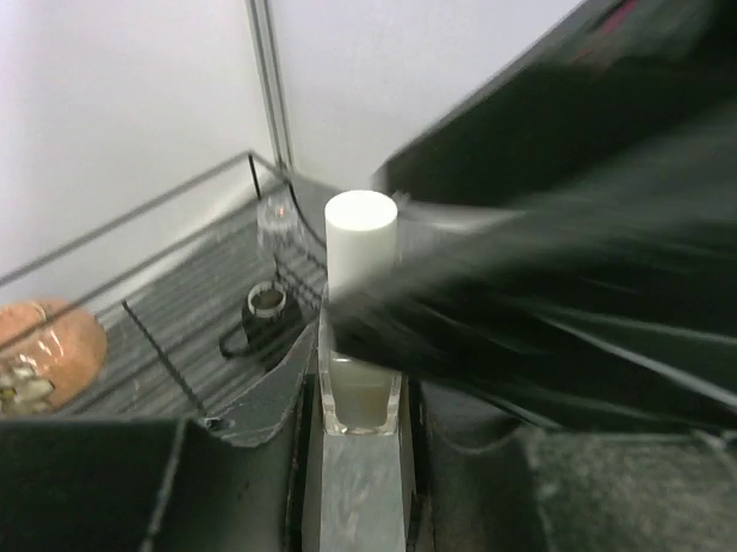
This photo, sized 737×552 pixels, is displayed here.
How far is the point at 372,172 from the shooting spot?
2.928 ft

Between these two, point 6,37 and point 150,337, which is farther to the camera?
point 150,337

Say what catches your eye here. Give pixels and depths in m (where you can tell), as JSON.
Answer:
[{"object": "small clear bottle", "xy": [360, 389]}, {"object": "white cap", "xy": [361, 237], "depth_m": 0.096}]

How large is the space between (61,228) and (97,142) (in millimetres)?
122

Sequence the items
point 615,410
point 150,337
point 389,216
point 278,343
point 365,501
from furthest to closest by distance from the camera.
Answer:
point 150,337, point 278,343, point 365,501, point 389,216, point 615,410

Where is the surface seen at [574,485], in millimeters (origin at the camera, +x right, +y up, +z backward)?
(15, -15, -34)

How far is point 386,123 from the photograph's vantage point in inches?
31.48

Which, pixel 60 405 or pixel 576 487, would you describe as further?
pixel 60 405

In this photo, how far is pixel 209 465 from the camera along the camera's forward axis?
0.142ft

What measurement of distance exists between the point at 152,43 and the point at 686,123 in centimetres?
70.6

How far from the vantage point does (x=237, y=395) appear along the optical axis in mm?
627

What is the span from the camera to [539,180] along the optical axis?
10.0cm

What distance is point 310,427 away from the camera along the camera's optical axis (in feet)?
0.312

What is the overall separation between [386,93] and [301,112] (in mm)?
196

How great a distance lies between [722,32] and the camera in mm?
75

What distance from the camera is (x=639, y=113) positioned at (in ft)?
0.281

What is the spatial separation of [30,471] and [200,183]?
837mm

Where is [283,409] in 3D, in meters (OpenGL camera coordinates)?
(-0.015, -0.024, -0.083)
